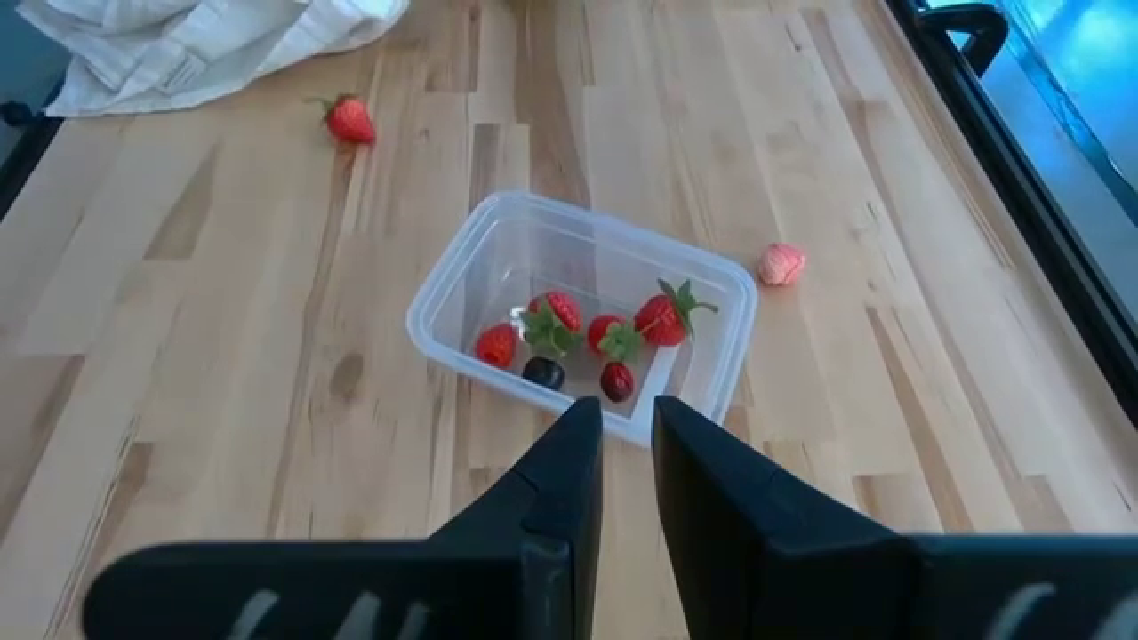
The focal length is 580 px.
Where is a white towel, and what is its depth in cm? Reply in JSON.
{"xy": [168, 52], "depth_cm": 43.1}
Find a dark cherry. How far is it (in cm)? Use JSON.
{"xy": [543, 372], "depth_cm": 33.1}
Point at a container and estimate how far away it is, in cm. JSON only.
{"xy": [536, 246], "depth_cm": 37.0}
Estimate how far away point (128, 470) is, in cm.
30.3
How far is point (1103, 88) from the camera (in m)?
1.890
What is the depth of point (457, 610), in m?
0.035
